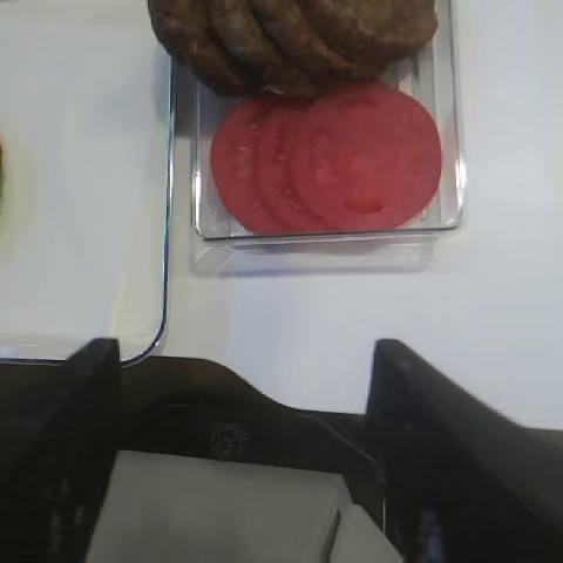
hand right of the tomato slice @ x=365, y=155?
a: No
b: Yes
a: No
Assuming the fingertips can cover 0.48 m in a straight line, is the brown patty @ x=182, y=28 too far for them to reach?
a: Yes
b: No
b: No
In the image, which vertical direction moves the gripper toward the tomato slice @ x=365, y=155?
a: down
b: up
b: up
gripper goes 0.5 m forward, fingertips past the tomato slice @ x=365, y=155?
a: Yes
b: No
a: Yes
